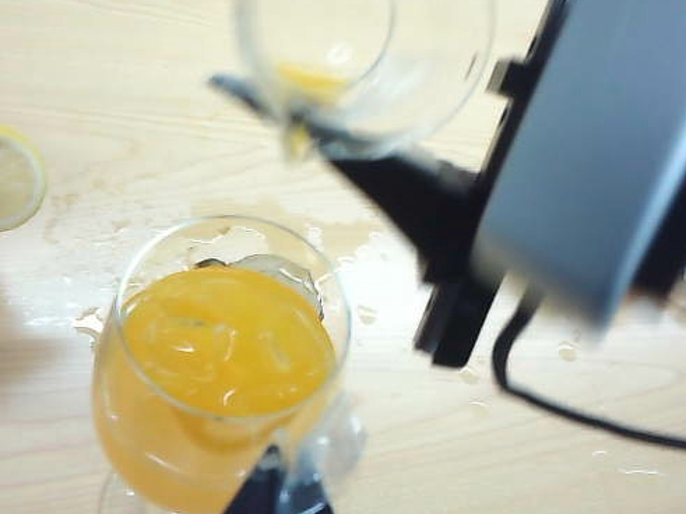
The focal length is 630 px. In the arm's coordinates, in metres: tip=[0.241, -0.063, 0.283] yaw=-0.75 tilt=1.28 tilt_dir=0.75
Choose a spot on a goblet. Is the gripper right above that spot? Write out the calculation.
Goblet: pixel (225, 358)
Going straight down, the gripper lands: below the picture
Offset right in the picture ≈ -0.011 m
Offset up in the picture ≈ 0.068 m
Picture right, in the arm's axes = (cos(yaw), sin(yaw)) = (cos(-0.75), sin(-0.75)) = (0.732, -0.682)
Picture up, in the arm's axes = (-sin(yaw), cos(yaw)) = (0.682, 0.732)
Move = offset right × picture right + offset up × picture up = -0.011 × (0.732, -0.682) + 0.068 × (0.682, 0.732) = (0.038, 0.057) m
Goal = tip + move = (0.241, -0.063) + (0.038, 0.057) = (0.279, -0.006) m
Distance to move = √(0.038² + 0.057²) = 0.069 m
Lined up (within 0.02 m)? 0.069 ≥ 0.02, so no
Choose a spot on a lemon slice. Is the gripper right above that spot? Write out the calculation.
Lemon slice: pixel (6, 183)
Going straight down, the gripper lands: below the picture
Offset right in the picture ≈ -0.125 m
Offset up in the picture ≈ 0.180 m
Picture right, in the arm's axes = (cos(yaw), sin(yaw)) = (cos(-0.75), sin(-0.75)) = (0.732, -0.682)
Picture up, in the arm's axes = (-sin(yaw), cos(yaw)) = (0.682, 0.732)
Move = offset right × picture right + offset up × picture up = -0.125 × (0.732, -0.682) + 0.180 × (0.682, 0.732) = (0.031, 0.217) m
Goal = tip + move = (0.241, -0.063) + (0.031, 0.217) = (0.272, 0.154) m
Distance to move = √(0.031² + 0.217²) = 0.219 m
Lined up (within 0.02 m)? 0.219 ≥ 0.02, so no
